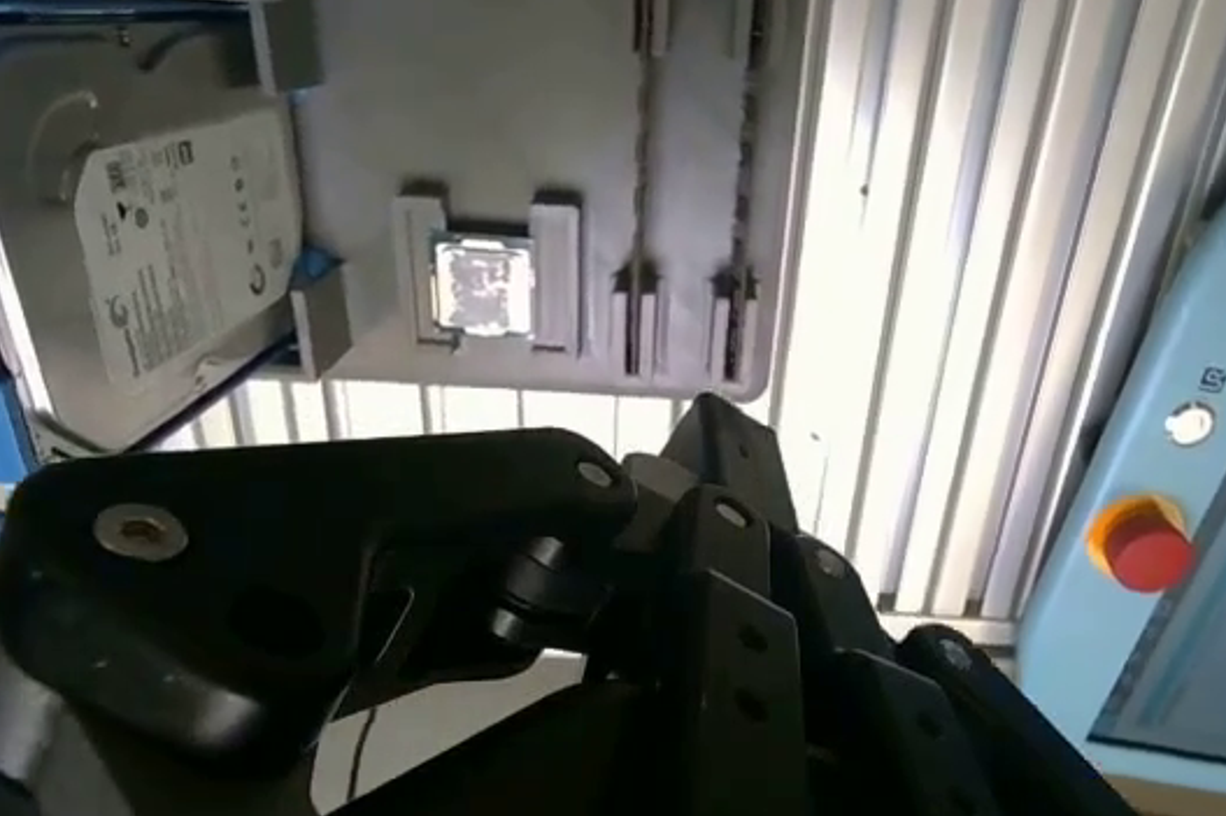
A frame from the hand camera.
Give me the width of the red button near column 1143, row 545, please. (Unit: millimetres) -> 33 millimetres
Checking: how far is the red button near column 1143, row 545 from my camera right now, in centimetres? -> 33.6 centimetres
